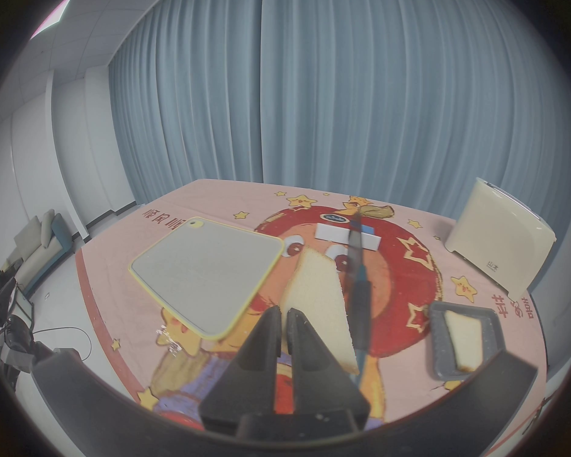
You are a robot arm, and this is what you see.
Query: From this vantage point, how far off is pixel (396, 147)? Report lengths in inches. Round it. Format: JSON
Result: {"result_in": 27}
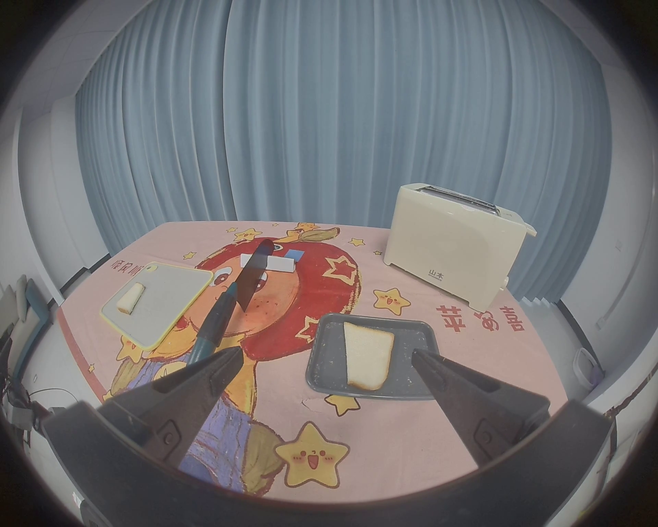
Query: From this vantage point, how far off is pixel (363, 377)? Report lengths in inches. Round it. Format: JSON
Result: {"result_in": 7}
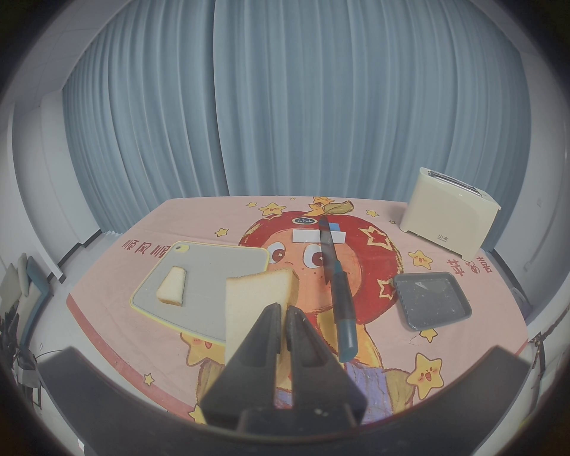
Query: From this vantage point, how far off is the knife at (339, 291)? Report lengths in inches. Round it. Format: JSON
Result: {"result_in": 7}
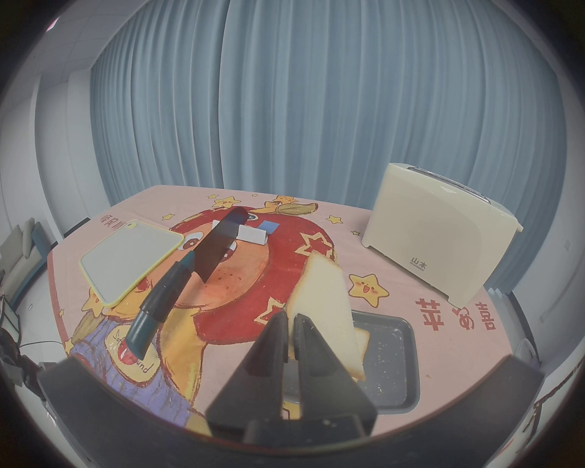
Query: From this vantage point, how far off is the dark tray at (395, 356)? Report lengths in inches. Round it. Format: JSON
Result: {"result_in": 5}
